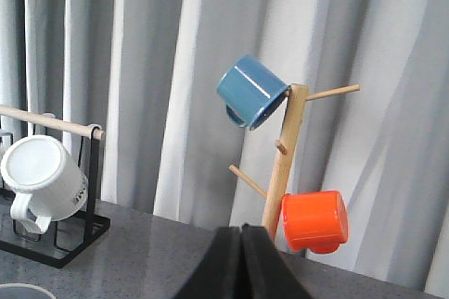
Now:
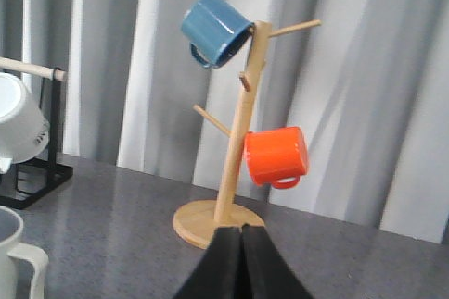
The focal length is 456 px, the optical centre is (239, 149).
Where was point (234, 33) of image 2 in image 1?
[270, 97]
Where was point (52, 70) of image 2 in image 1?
[91, 130]
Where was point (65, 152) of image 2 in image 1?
[103, 199]
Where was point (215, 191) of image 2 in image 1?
hidden
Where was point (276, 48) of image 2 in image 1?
[313, 105]
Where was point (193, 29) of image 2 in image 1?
[229, 92]
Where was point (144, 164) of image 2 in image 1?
[179, 212]
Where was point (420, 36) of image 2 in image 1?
out of view
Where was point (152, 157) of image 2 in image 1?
[187, 207]
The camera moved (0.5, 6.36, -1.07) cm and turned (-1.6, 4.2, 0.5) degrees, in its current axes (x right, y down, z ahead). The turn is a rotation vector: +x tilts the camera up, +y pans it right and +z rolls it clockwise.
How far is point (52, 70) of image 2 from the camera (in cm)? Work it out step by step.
Match in image 1: (91, 130)
Lens distortion: small
Corrected for the turn = (91, 130) rotated by (1.6, -4.2, -0.5) degrees = (53, 118)
Parallax in y = 118 - 70 = 48 px
Pixels from centre = 118 - 149 = -31 px
Depth = (focal length * move down - pixels from centre * move ahead) / parallax = (456 * 6.36 - (-31) * (-1.07)) / 48 = (2900.16 - 33.17) / 48 = 2866.99 / 48 = 59.7 cm
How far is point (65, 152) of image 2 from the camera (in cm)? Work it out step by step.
Match in image 1: (103, 199)
Lens distortion: small
Corrected for the turn = (103, 199) rotated by (1.6, -4.2, -0.5) degrees = (67, 189)
Parallax in y = 189 - 152 = 37 px
Pixels from centre = 189 - 149 = 40 px
Depth = (focal length * move down - pixels from centre * move ahead) / parallax = (456 * 6.36 - 40 * (-1.07)) / 37 = (2900.16 - (-42.8)) / 37 = 2942.96 / 37 = 79.5 cm
